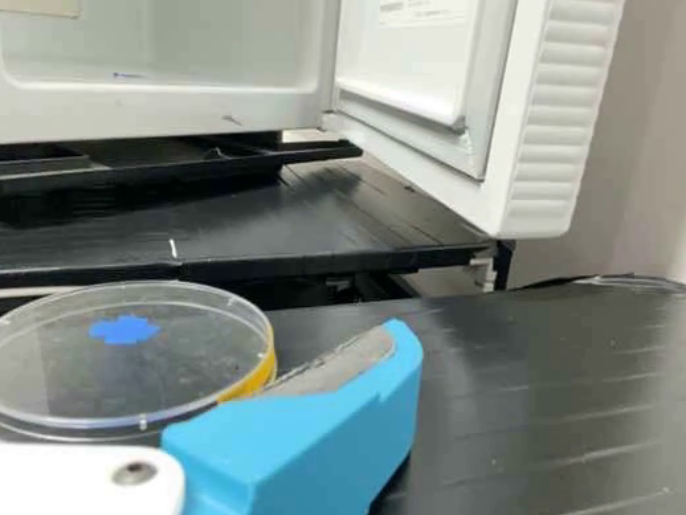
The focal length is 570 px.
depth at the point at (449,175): 28.5 cm
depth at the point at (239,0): 56.4 cm
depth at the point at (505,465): 16.0 cm
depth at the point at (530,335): 23.3 cm
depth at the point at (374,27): 41.3 cm
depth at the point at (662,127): 31.5 cm
